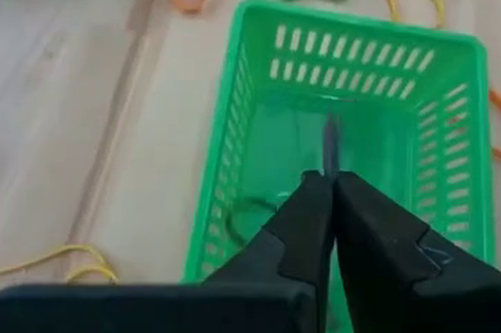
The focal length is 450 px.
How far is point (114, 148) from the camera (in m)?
0.221
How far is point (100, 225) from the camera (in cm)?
20.7
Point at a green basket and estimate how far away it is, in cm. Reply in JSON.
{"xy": [393, 75], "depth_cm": 22.2}
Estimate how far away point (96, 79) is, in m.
0.232
